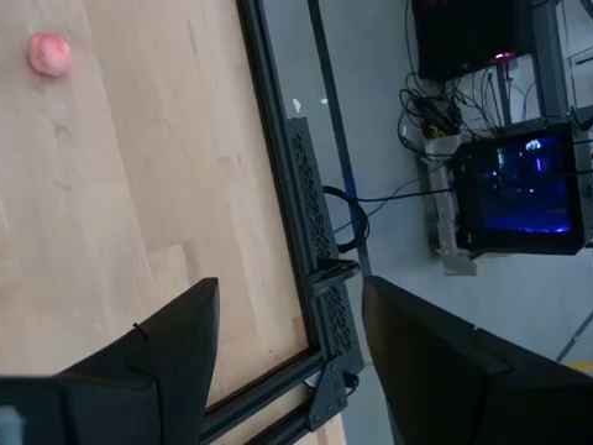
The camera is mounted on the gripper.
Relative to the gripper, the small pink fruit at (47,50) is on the left.
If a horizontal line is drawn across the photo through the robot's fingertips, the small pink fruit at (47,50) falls above it.
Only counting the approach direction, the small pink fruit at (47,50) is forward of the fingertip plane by 21.3 centimeters.
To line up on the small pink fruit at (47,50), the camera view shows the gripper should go up.
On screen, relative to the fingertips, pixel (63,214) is higher.
